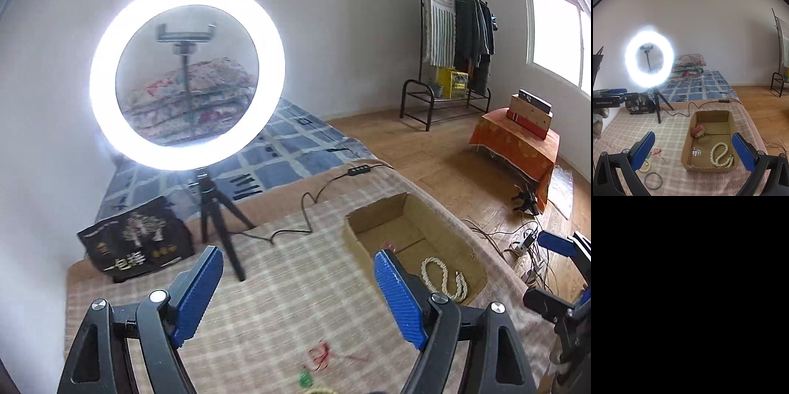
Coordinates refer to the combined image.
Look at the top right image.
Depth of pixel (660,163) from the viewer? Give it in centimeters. Estimated at 26.5 centimeters.
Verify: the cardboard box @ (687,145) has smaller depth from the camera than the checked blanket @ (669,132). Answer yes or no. yes
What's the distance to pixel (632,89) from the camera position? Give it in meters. 0.870 meters or so.
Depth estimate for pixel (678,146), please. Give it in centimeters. 33.3 centimeters, roughly.
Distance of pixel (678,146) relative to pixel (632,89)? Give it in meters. 0.853 meters
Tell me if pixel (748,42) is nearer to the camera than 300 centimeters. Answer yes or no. yes
